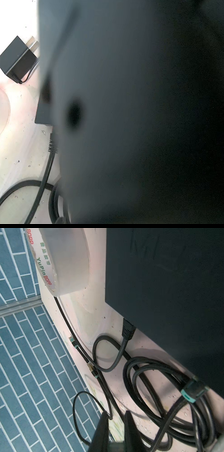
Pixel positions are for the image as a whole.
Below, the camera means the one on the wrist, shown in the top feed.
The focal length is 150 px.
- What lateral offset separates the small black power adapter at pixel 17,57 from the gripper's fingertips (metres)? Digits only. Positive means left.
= 0.097
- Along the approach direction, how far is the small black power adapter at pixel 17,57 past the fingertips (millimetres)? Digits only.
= 172
